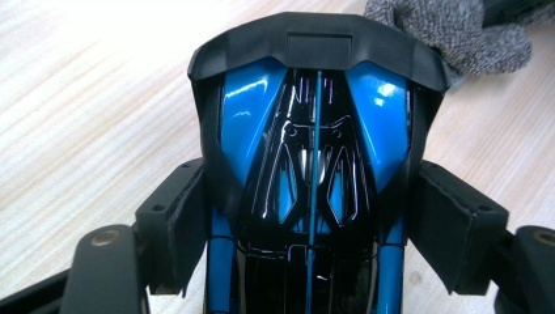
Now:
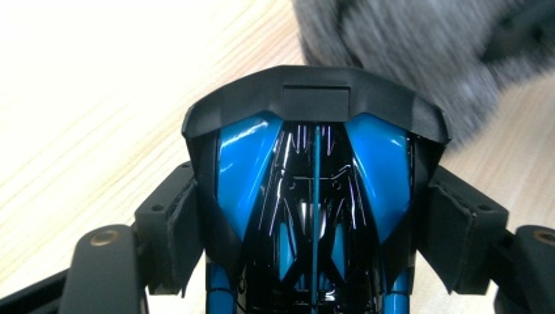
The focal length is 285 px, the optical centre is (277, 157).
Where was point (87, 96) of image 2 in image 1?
[94, 26]
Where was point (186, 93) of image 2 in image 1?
[204, 28]
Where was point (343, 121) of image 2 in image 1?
moved
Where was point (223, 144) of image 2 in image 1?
moved
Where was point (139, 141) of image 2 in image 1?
[149, 77]
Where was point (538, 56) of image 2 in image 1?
moved
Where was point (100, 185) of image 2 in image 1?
[102, 122]
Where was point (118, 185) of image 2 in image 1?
[123, 123]
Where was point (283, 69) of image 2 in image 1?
moved
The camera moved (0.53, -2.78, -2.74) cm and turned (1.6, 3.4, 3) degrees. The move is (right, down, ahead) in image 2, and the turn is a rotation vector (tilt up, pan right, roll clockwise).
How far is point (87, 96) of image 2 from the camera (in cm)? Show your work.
In image 1: (94, 26)
Lens distortion: small
With the camera's turn undone = (94, 26) rotated by (-1.6, -3.4, -3) degrees = (65, 41)
Disparity in y = 41 - 96 = -55 px
Pixels from centre = 41 - 157 = -116 px
Depth = (focal length * move down - pixels from centre * move ahead) / disparity = (285 * (-2.78) - (-116) * (-2.74)) / (-55) = (-792.3 - 317.84) / (-55) = -1110.14 / (-55) = 20.2 cm
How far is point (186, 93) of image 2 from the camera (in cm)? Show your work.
In image 1: (204, 28)
Lens distortion: small
With the camera's turn undone = (204, 28) rotated by (-1.6, -3.4, -3) degrees = (180, 40)
Disparity in y = 40 - 93 = -53 px
Pixels from centre = 40 - 157 = -117 px
Depth = (focal length * move down - pixels from centre * move ahead) / disparity = (285 * (-2.78) - (-117) * (-2.74)) / (-53) = (-792.3 - 320.58) / (-53) = -1112.88 / (-53) = 21.0 cm
